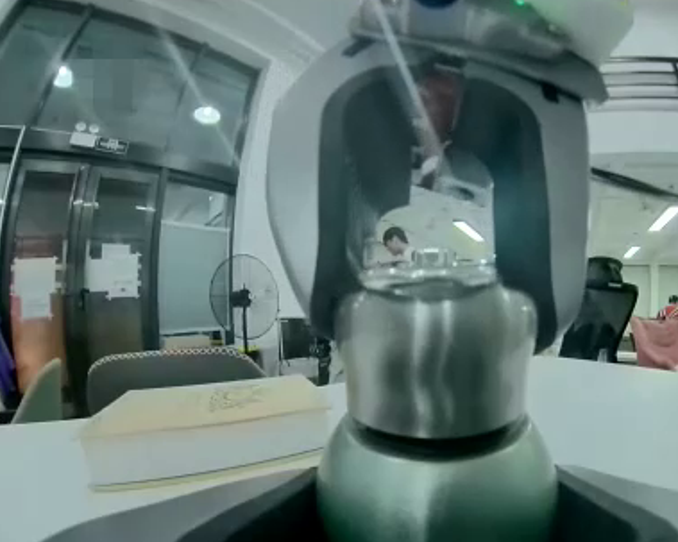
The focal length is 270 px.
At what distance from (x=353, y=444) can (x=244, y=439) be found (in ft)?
0.563

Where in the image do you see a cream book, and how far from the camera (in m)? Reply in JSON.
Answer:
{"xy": [208, 423], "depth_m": 0.188}

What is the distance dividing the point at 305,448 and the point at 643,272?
552.0cm

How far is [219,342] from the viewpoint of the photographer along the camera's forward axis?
2.928m

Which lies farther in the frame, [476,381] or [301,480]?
[301,480]

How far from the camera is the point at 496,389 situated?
0.050 metres

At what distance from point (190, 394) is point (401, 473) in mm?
295

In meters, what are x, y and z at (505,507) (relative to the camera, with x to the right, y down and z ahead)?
(0.036, 0.055, 0.039)

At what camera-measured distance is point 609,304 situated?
0.938 metres

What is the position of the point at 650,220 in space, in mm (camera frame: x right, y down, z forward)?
(4625, -1197, 2528)

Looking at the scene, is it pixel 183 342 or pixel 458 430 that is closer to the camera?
pixel 458 430

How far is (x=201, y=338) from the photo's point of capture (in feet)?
9.525

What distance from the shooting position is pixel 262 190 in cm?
350.1

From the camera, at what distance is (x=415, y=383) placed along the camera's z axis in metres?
0.054

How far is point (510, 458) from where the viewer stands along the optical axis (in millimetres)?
45

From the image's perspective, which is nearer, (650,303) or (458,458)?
(458,458)

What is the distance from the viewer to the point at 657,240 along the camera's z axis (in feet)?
8.224

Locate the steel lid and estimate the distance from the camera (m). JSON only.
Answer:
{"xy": [437, 351], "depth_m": 0.052}

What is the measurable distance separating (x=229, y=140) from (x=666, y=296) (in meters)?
6.855
